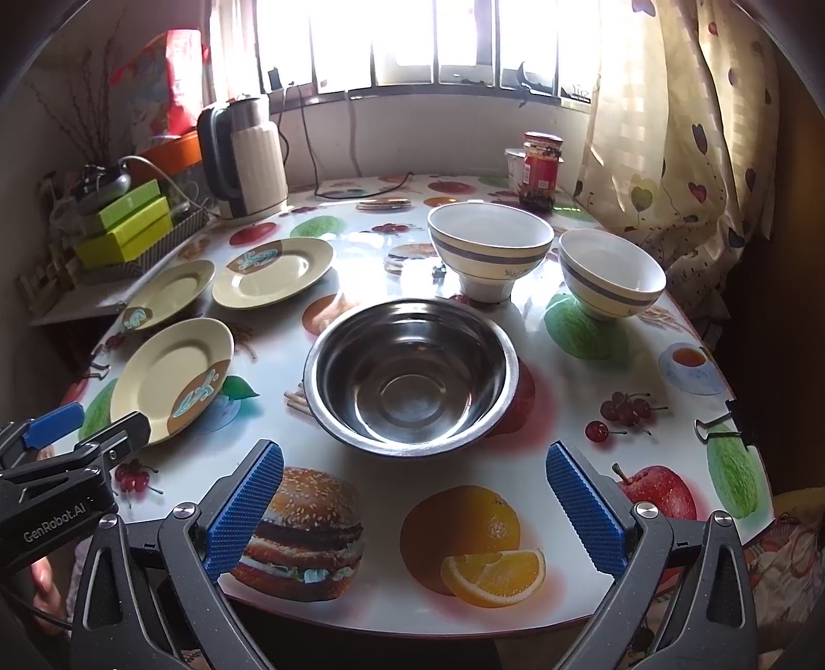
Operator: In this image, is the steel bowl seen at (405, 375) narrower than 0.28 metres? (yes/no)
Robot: Yes.
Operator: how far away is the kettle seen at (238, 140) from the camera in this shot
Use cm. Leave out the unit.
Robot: 38.9
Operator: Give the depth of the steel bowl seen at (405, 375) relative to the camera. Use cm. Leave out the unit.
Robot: 22.8
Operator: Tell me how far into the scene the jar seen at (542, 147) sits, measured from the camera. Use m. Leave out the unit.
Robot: 0.397
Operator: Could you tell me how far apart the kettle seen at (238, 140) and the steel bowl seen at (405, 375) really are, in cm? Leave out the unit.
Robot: 49.5
